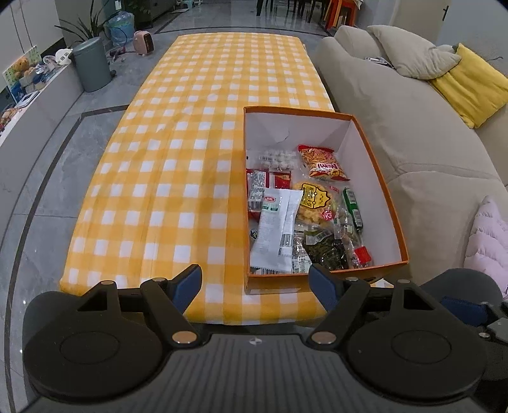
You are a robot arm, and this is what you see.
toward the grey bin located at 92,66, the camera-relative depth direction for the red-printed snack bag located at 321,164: farther
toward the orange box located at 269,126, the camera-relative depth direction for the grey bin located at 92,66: closer
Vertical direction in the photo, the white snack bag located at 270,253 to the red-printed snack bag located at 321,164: up.
